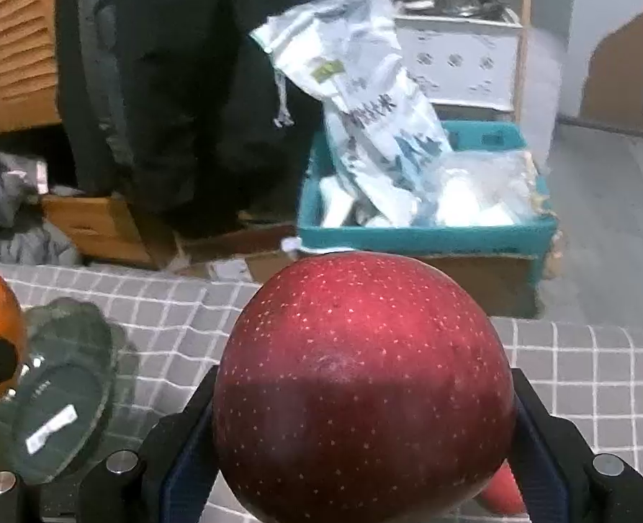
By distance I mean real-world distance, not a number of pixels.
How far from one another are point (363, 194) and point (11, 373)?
543 millimetres

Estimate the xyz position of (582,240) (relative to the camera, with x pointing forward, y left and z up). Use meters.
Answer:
(0.999, -0.667, 0.054)

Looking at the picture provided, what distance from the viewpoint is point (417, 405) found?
0.069 meters

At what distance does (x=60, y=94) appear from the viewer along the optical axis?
2.196ft

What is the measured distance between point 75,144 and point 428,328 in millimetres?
836

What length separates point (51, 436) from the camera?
14.80 inches

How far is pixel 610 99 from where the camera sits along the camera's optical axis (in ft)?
4.381

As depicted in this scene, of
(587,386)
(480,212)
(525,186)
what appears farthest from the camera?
(480,212)

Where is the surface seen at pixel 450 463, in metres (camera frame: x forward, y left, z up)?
(0.070, -0.022, -0.035)

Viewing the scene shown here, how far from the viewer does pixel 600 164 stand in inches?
48.93

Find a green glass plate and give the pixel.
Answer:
(54, 409)

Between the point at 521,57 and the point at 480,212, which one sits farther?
the point at 521,57

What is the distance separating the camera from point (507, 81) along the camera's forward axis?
0.681 metres

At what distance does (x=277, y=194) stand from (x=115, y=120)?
0.455 m

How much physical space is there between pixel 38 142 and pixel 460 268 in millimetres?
1121

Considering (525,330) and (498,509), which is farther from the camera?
(525,330)

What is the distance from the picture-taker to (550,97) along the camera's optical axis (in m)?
0.987

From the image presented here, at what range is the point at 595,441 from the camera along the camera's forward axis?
31.2cm

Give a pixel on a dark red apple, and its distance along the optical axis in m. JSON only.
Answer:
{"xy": [361, 398], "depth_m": 0.069}
